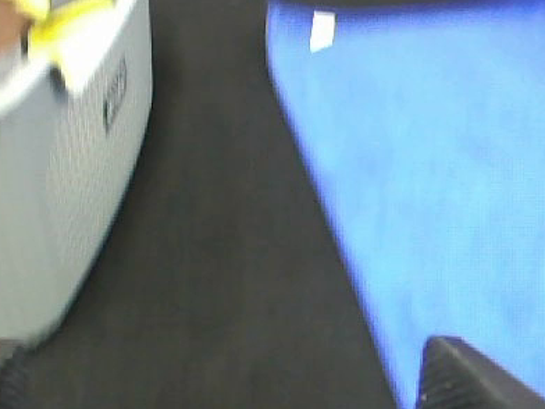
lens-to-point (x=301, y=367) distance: 18 inches
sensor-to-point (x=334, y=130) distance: 25 inches
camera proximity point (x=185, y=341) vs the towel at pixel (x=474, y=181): point (x=185, y=341)
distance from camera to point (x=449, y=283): 20 inches
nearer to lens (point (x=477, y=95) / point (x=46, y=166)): point (x=46, y=166)
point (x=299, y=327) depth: 19 inches
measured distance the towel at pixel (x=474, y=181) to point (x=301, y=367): 10 inches
